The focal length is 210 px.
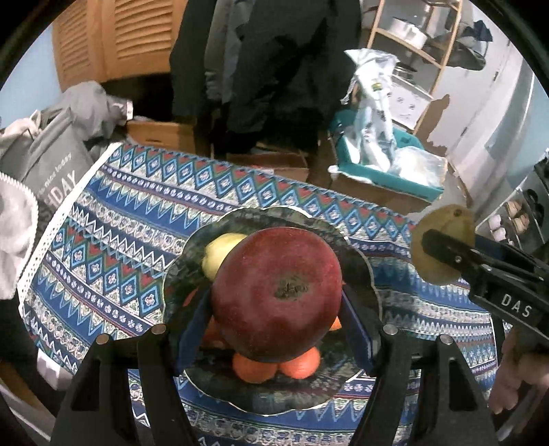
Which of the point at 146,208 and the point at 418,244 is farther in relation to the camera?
the point at 146,208

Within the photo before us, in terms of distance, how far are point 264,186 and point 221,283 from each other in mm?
254

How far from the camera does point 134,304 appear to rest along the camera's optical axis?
22.2cm

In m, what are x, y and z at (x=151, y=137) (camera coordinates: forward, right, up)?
(0.678, -0.482, 0.374)

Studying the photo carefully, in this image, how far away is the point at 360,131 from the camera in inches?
18.79

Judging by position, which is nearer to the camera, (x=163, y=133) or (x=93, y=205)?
(x=93, y=205)

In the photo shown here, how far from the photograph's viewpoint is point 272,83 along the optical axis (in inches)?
16.09

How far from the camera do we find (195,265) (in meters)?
0.231

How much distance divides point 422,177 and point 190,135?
781 mm

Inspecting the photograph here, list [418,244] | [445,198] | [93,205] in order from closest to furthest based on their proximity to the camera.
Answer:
[418,244] < [93,205] < [445,198]

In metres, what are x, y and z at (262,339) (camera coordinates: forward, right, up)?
(0.080, -0.004, -0.046)

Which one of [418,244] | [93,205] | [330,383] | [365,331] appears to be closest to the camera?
[365,331]

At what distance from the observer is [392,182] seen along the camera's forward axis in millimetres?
467

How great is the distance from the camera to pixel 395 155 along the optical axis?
490 mm

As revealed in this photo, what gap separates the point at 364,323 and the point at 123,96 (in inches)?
41.56

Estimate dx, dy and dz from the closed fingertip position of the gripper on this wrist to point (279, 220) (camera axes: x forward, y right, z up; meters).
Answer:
(0.146, 0.009, 0.049)

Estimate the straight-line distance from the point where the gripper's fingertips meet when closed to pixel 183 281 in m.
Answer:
0.135

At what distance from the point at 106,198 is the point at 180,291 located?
0.233m

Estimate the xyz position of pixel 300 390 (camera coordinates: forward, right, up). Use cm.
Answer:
(19.6, 3.2, -18.9)

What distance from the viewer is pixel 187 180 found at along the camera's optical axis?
316mm

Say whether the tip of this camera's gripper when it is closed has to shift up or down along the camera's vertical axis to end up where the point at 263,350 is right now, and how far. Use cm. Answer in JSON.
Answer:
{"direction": "down", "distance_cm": 1.8}

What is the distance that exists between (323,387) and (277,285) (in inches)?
8.46

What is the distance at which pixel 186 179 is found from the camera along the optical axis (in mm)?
317

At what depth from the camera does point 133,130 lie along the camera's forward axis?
64.7 centimetres

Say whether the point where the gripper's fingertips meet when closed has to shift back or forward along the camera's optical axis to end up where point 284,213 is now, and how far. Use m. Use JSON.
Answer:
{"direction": "forward", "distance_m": 0.146}

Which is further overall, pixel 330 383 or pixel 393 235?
pixel 393 235

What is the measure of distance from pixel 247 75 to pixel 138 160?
29.3 cm
